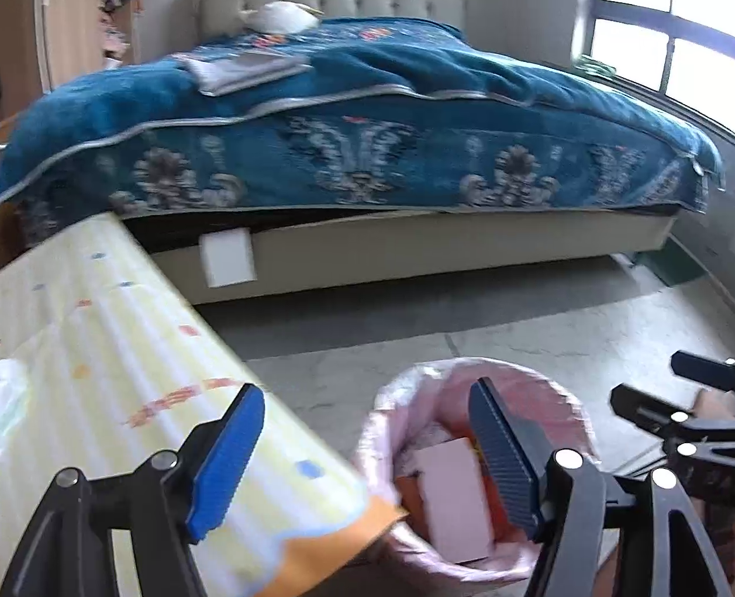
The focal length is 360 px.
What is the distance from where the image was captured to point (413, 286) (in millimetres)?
916

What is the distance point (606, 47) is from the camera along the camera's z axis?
4.687 feet

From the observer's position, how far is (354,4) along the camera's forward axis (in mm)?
1697

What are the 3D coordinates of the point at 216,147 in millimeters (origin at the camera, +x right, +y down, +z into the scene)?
(-211, -211, 441)

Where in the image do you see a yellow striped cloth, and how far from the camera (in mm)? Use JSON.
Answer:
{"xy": [133, 348], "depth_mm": 215}

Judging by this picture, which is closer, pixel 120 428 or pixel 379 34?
pixel 120 428

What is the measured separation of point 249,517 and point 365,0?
252.3 cm

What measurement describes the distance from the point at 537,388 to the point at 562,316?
0.57 m

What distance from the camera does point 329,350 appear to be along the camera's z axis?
0.75 m

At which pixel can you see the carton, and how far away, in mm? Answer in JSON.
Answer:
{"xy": [454, 497], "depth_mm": 384}

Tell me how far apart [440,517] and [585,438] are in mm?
195

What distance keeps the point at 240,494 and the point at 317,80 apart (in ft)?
1.57

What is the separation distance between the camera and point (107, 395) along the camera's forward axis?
0.600 feet

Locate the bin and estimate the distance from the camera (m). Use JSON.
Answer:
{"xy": [414, 391], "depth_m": 0.389}

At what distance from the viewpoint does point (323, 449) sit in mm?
207

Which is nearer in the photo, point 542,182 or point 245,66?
point 245,66

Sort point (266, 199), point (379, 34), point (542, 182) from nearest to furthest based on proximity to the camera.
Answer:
1. point (266, 199)
2. point (542, 182)
3. point (379, 34)

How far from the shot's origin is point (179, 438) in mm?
169

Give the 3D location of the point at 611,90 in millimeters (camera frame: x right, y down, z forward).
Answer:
(541, -460, 563)

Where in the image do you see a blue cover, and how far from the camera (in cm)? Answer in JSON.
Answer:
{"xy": [366, 150], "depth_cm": 50.4}

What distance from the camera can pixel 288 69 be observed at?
403 mm
